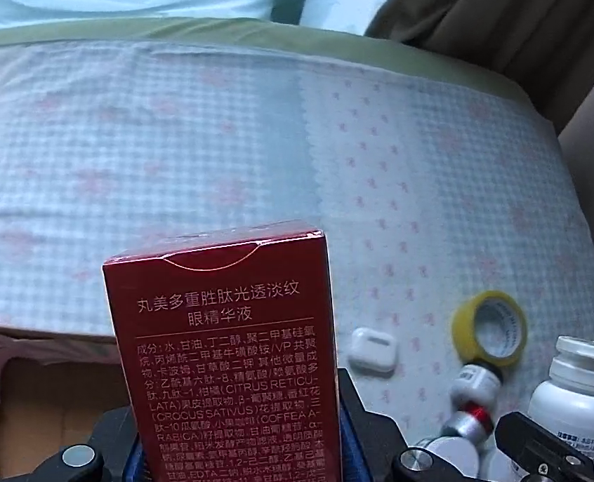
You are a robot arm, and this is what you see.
Operator: Of the open cardboard box @ column 24, row 400 and the white earbud case @ column 372, row 350, which is a longer way from the camera?
Robot: the white earbud case
Operator: What's the range from the camera to the tall red carton @ column 232, row 400?
Robot: 7.8 cm
Operator: Depth of the surface at column 443, row 360 minus depth of the surface at column 177, row 407?
Robot: 41.7 cm
Operator: Which is closest to the camera between the surface at column 57, row 182 and the surface at column 236, row 8?
Robot: the surface at column 57, row 182
Operator: Which is further off, the surface at column 453, row 414 or the surface at column 62, row 367?
Robot: the surface at column 453, row 414
